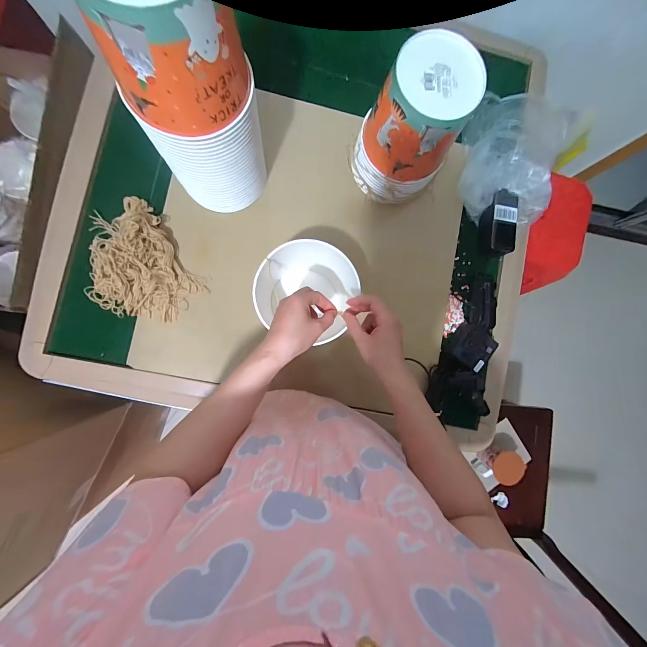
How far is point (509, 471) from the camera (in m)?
0.843
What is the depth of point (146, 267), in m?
0.494
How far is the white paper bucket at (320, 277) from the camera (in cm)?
50.4
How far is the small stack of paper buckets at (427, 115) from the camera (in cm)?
49.5
